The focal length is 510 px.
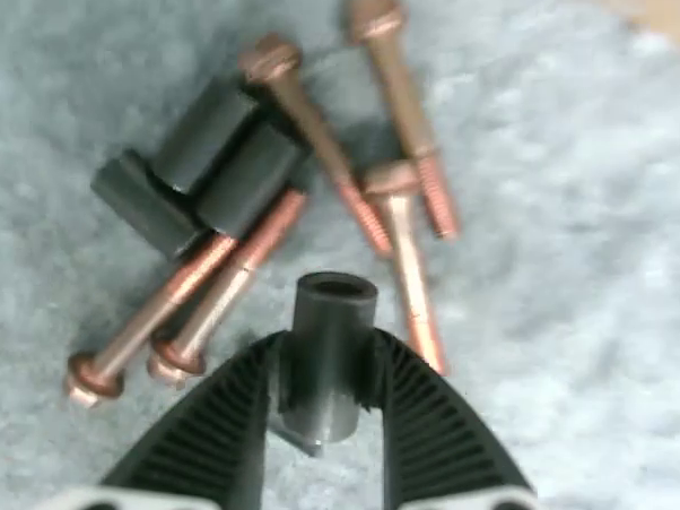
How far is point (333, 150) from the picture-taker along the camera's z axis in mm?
153

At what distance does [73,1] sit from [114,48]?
0.018 metres

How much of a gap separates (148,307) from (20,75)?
8.4 centimetres

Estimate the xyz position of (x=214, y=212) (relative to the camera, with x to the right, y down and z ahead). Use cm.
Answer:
(-3.8, -1.3, 15.3)

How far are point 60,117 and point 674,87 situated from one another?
188 millimetres

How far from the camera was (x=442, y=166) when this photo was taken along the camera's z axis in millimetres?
157

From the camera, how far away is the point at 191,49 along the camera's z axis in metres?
0.158

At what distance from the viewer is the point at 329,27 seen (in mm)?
153

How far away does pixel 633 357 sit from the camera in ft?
0.529

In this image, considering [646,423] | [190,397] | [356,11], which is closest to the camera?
[190,397]

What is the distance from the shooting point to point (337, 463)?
0.581ft

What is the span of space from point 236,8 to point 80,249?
0.093 metres

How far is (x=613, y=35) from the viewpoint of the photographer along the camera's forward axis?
146mm

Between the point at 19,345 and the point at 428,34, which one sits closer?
the point at 428,34

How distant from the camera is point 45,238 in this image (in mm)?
172

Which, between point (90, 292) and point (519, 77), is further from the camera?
point (90, 292)

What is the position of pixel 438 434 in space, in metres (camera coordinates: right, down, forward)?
(0.018, 0.032, 0.092)

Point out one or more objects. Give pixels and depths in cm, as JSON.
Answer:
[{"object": "black cylindrical sleeve", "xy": [331, 311], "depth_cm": 11.3}]
